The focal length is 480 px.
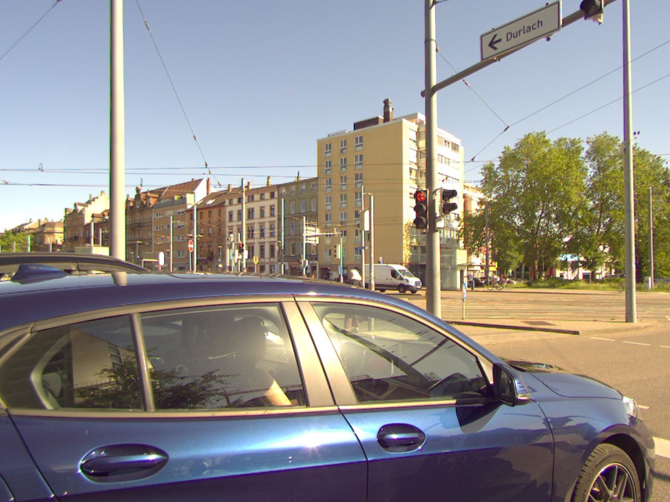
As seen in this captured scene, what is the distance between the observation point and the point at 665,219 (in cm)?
6569

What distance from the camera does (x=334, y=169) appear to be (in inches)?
3000

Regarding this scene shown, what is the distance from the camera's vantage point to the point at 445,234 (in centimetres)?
7706

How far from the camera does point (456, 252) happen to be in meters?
52.1

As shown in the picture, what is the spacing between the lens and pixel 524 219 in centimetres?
6407

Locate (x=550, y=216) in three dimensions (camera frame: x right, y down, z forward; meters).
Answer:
(31.95, -4.90, 74.87)

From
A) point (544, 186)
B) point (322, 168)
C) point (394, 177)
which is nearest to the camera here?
point (544, 186)

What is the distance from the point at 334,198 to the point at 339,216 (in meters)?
2.98

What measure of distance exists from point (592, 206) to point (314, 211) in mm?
41048

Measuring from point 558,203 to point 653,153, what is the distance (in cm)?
2608

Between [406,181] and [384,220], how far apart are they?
242 inches

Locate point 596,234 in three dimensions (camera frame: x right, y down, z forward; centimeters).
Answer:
(3395, -193, 6584)

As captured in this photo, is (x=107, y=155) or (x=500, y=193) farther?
(x=500, y=193)

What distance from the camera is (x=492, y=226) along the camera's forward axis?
2620 inches

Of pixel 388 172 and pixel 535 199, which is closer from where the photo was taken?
pixel 535 199

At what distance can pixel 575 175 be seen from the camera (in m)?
60.3

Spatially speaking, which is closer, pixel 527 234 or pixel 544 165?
pixel 544 165

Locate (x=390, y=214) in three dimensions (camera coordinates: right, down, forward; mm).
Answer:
(7771, -4961, 69788)

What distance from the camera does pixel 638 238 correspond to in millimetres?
66016

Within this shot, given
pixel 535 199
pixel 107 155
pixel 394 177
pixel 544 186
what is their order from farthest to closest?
1. pixel 394 177
2. pixel 535 199
3. pixel 544 186
4. pixel 107 155

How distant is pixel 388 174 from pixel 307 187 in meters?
15.6

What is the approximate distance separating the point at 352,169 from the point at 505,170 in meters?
21.5

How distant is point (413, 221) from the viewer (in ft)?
34.5
